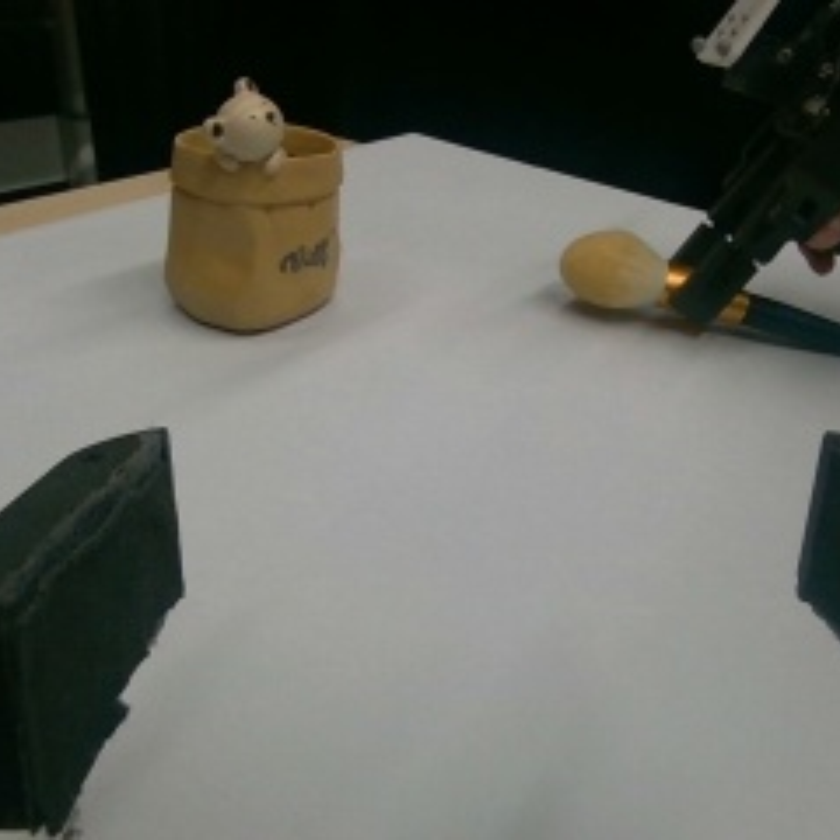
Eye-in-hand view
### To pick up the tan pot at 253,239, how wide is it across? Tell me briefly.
Around 75 millimeters, I'd say.

